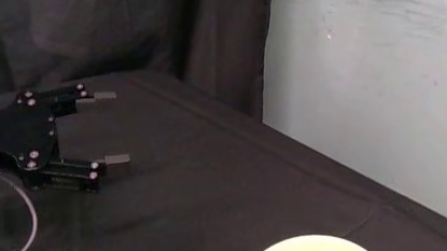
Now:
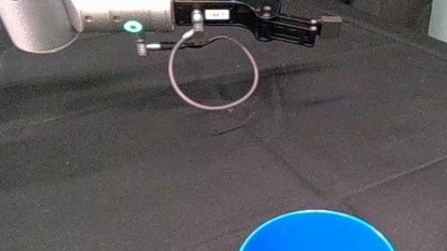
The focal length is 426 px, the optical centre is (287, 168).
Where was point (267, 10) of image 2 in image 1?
[33, 157]
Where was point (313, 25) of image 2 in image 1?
[94, 170]
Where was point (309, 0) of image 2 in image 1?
[137, 73]
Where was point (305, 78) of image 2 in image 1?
[115, 191]
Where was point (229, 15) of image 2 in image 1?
out of view
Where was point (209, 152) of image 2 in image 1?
out of view
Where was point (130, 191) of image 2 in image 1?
out of view
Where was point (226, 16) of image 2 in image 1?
out of view
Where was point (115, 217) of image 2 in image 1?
out of view
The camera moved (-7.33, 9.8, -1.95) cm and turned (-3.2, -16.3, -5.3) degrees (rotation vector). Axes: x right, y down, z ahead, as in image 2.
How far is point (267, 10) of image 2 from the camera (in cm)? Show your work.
Match in image 1: (33, 157)
Lens distortion: small
Corrected for the turn = (33, 157) rotated by (3.2, 16.3, 5.3) degrees = (179, 120)
Shift in y = 120 - 10 = 110 px
Pixels from centre = 120 - 168 = -48 px
Depth = (focal length * move down - pixels from centre * move ahead) / shift = (426 * 9.8 - (-48) * (-1.95)) / 110 = (4174.8 - 93.6) / 110 = 4081.2 / 110 = 37.1 cm
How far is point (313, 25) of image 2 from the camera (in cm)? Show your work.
Match in image 1: (94, 170)
Lens distortion: small
Corrected for the turn = (94, 170) rotated by (3.2, 16.3, 5.3) degrees = (228, 136)
Shift in y = 136 - 25 = 111 px
Pixels from centre = 136 - 168 = -32 px
Depth = (focal length * move down - pixels from centre * move ahead) / shift = (426 * 9.8 - (-32) * (-1.95)) / 111 = (4174.8 - 62.4) / 111 = 4112.4 / 111 = 37.0 cm
